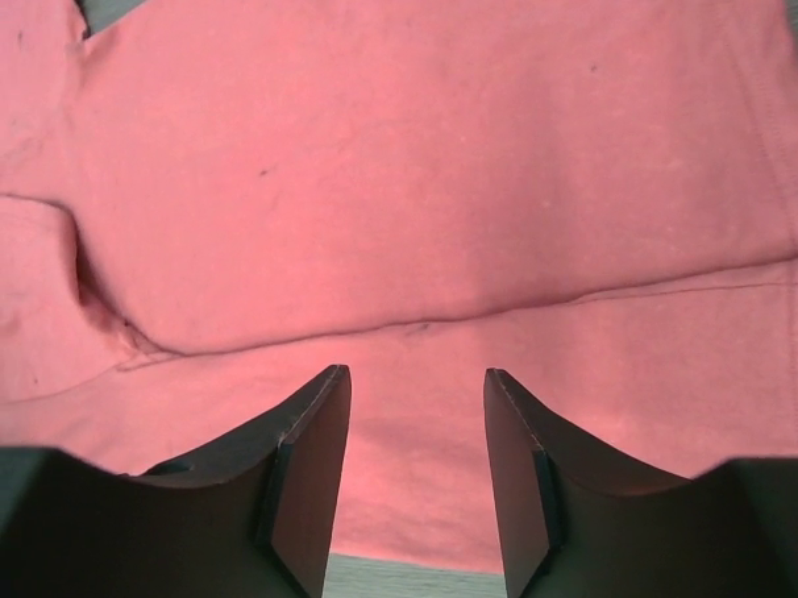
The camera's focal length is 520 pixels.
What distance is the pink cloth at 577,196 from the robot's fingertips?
12.8 centimetres.
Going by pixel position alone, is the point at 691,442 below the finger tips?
Yes.
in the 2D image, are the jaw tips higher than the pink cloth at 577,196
No.
